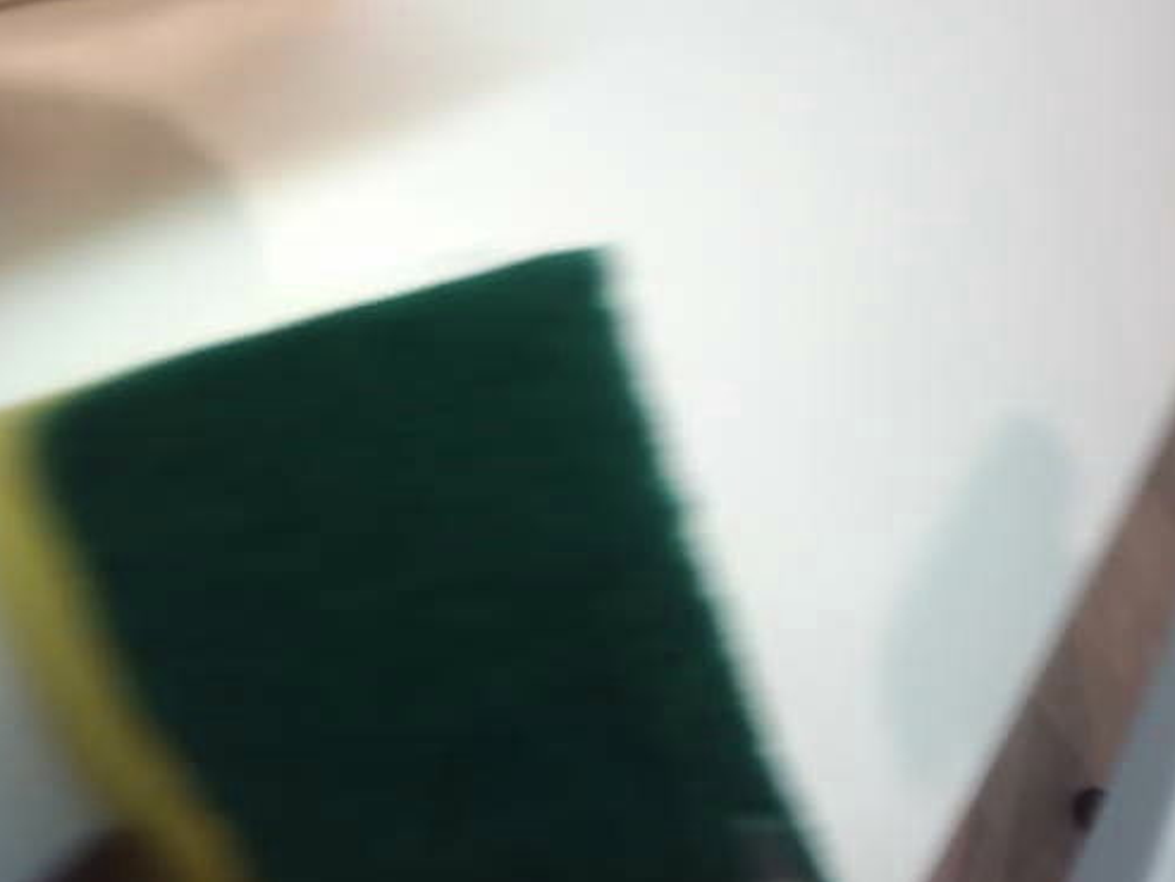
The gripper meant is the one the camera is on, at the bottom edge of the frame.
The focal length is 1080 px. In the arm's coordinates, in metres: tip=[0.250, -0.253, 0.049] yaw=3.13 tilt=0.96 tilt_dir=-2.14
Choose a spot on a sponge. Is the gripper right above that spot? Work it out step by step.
Sponge: pixel (416, 653)
Where the gripper would land: (425, 875)
Error right in the image: about -0.004 m
Error up in the image: about 0.019 m
Image right, in the arm's axes = (cos(yaw), sin(yaw)) = (cos(3.13), sin(3.13)) = (-1.000, 0.012)
Image up, in the arm's axes = (-sin(yaw), cos(yaw)) = (-0.012, -1.000)
Move = error right * image right + error up * image up = -0.004 * (-1.000, 0.012) + 0.019 * (-0.012, -1.000) = (0.004, -0.019) m
Goal = tip + move = (0.250, -0.253) + (0.004, -0.019) = (0.254, -0.272) m
Distance to move = sqrt(0.004^2 + (-0.019)^2) = 0.019 m
Lined up (within 0.02 m)? 0.019 < 0.02, so yes
